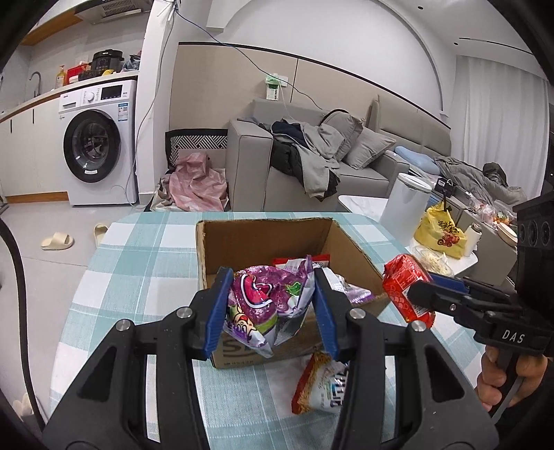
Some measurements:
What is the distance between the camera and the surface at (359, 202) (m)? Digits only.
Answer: 1.250
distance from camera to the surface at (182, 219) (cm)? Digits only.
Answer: 58.2
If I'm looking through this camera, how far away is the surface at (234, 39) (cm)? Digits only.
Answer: 168.0
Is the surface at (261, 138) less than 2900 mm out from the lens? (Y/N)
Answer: Y
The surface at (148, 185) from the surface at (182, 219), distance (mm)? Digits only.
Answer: 1415
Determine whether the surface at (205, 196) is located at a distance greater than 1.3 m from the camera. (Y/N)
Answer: Y
